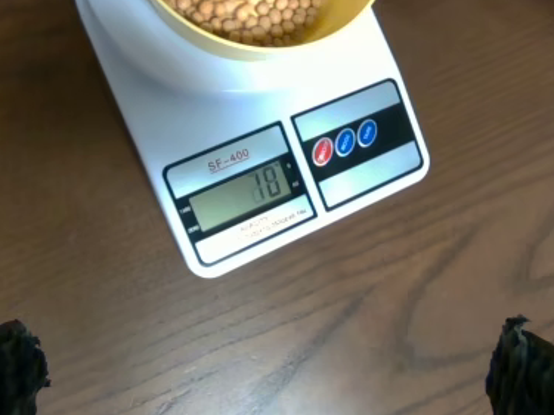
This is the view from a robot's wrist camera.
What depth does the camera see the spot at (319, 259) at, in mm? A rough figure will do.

277 mm

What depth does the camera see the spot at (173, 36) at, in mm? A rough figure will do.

211 mm

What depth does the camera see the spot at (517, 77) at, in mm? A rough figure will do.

320 mm

